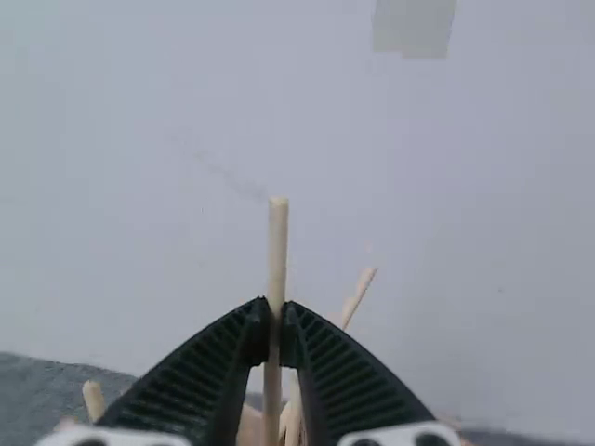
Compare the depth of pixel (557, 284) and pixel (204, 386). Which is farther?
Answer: pixel (557, 284)
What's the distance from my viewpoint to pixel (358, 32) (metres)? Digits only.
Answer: 0.30
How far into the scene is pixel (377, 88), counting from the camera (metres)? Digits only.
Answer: 0.31
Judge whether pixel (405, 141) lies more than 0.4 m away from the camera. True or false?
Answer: false
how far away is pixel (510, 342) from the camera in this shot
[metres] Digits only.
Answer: 0.37
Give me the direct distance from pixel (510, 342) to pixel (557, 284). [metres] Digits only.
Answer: 0.07
